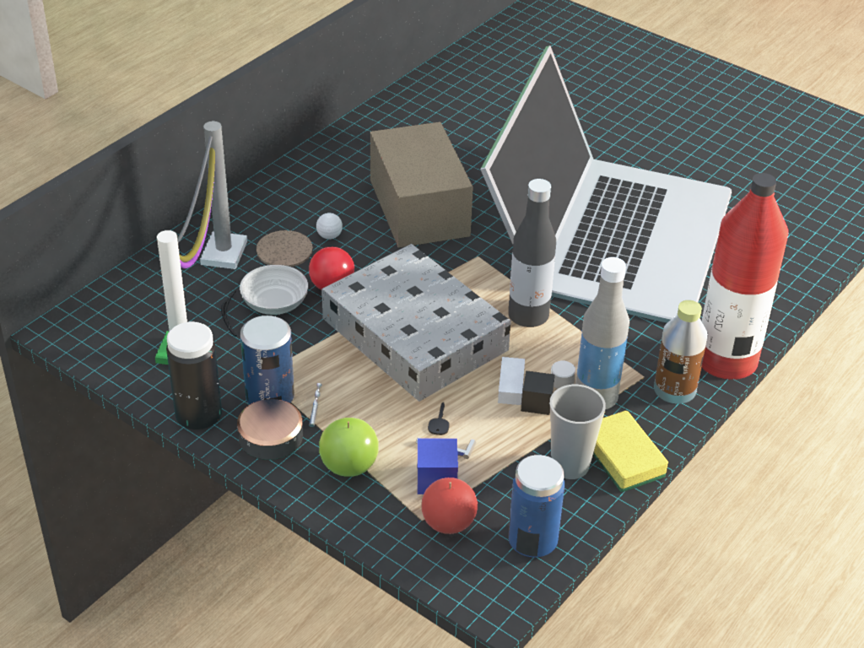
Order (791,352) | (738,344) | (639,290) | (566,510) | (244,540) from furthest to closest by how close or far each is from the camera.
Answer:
(791,352) > (244,540) > (639,290) > (738,344) > (566,510)

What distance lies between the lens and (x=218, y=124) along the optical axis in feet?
6.839

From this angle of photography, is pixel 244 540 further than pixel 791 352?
No

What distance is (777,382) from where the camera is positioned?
3.002m

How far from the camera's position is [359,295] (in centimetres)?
207.8

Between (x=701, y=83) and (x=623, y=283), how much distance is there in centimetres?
60.5

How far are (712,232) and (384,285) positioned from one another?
54.3 cm

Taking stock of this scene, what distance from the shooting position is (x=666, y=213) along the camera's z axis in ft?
7.600

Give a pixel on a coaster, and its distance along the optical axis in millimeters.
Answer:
(284, 248), 2243 millimeters

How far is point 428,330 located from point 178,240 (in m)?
0.360

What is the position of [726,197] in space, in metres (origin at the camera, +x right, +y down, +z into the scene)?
(0.469, -0.201, 2.350)

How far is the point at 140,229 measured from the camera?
2.220 meters

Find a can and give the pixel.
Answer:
[267, 359]

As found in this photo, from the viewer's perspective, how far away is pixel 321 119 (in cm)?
247.7

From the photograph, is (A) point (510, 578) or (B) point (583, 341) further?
(B) point (583, 341)

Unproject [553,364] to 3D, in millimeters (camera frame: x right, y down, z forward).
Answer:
(168, 55, 2029)

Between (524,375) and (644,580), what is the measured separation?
0.729 meters

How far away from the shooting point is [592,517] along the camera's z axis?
1.860m

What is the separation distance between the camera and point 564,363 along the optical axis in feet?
6.662
